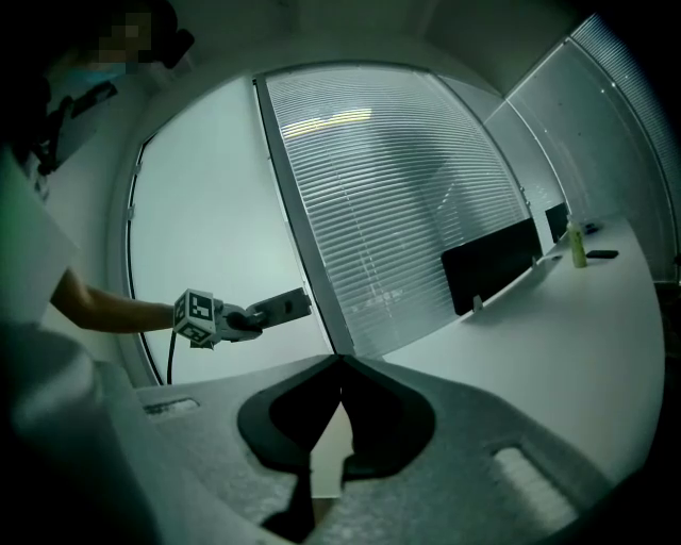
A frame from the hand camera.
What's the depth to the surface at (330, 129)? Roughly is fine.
20 in.
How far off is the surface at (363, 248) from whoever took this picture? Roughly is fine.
20 in.
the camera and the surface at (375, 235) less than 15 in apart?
No.
